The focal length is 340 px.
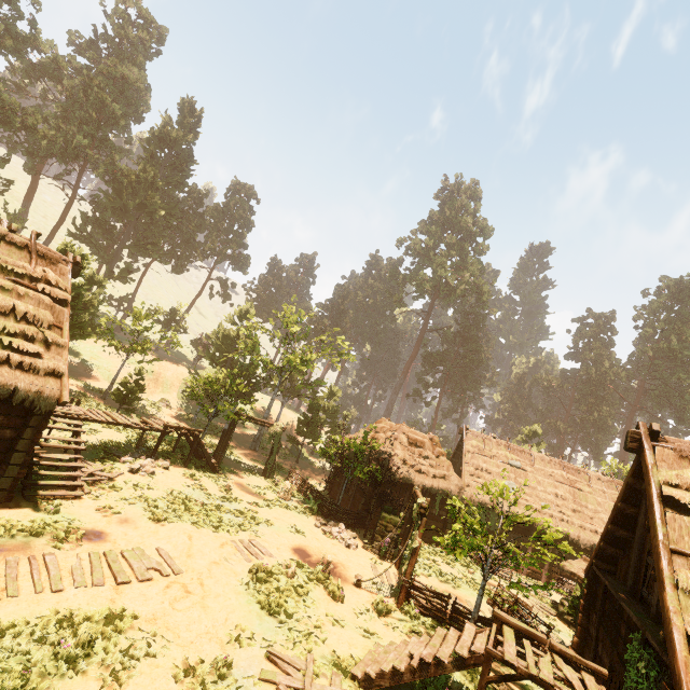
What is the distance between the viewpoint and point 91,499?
1219 cm

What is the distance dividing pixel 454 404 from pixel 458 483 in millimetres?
41180

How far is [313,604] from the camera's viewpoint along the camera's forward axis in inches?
408

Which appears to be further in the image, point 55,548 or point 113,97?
point 113,97

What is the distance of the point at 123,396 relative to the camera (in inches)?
831

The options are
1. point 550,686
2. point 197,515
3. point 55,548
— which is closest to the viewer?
point 550,686

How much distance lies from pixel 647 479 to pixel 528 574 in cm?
1838

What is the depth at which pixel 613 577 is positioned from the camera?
10.6 m

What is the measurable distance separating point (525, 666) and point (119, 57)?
66661mm

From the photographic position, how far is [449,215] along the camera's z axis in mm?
63344

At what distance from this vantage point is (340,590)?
1155 cm

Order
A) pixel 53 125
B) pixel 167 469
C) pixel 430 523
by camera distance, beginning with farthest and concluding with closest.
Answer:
pixel 53 125, pixel 430 523, pixel 167 469

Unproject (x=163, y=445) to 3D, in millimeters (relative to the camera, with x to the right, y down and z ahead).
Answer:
(-10309, 5720, 19578)

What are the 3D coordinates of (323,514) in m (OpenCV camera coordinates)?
(-1.18, 9.54, 19.39)

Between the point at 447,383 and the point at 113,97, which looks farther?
the point at 447,383

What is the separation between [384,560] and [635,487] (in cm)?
1107

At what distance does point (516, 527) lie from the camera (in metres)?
22.5

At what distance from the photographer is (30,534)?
364 inches

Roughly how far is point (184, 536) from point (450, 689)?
342 inches

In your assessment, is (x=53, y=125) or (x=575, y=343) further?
(x=575, y=343)

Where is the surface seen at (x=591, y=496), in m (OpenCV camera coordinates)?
(17.25, 10.61, 24.16)

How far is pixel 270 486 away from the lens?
70.4ft

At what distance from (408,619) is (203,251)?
180 ft
